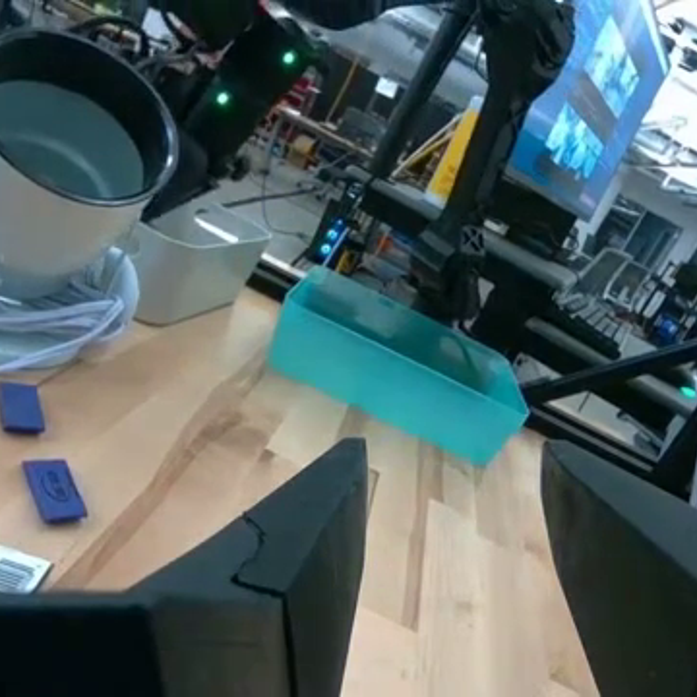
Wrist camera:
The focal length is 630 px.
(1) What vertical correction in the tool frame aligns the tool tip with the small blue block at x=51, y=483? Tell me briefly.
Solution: Should be 10.4 cm down.
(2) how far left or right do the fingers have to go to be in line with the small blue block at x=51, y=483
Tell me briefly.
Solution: 17.6 cm left, more or less.
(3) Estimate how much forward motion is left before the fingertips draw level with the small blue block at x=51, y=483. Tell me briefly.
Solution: 16.1 cm.
